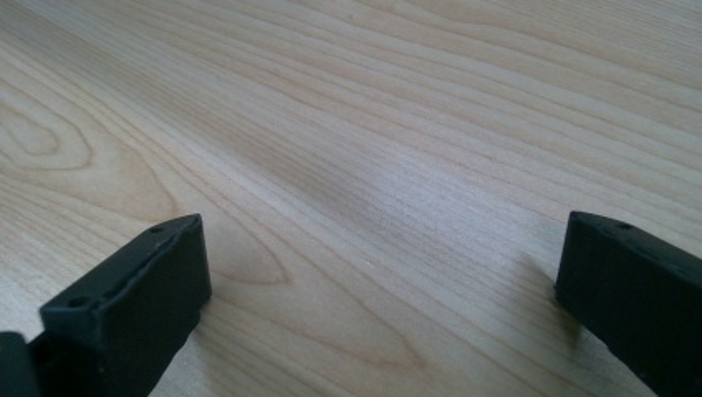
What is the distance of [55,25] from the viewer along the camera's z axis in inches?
5.70

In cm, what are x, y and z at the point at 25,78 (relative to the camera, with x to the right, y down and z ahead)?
(-11.9, -4.4, 13.1)

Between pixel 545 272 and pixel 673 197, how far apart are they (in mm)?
51

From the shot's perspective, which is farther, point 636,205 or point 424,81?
point 424,81

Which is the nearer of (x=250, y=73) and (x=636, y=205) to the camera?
(x=636, y=205)

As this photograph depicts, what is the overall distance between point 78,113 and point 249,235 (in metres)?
0.079

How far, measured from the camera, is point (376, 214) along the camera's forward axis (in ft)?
0.351

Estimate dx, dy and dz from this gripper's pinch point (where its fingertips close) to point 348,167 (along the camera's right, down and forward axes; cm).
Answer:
(-0.9, -1.6, 0.2)

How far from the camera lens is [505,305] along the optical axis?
0.312ft

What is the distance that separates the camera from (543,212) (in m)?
0.107

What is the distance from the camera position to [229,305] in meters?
0.095

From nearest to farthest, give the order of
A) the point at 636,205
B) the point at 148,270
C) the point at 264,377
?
the point at 148,270 < the point at 264,377 < the point at 636,205

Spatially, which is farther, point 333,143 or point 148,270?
point 333,143

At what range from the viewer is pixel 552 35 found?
0.143m

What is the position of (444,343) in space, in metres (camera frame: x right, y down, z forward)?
(0.024, 0.037, 0.091)

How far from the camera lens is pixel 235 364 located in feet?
0.290

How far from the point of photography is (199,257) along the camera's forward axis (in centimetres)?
7.7

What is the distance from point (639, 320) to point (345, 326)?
0.201 feet

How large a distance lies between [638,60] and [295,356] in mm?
161

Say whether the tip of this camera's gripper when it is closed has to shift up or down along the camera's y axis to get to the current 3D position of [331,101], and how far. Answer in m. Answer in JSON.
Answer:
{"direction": "up", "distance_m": 0.040}

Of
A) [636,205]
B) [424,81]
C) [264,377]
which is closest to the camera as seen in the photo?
[264,377]

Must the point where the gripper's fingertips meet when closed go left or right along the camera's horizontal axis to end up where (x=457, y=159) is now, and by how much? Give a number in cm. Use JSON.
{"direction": "right", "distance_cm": 2.6}

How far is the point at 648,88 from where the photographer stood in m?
0.130

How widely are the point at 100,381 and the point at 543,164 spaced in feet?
0.403

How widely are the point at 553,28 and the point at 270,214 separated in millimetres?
134

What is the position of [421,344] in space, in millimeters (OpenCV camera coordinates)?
(18, 37, 90)

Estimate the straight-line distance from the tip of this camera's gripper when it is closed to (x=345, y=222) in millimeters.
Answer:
12
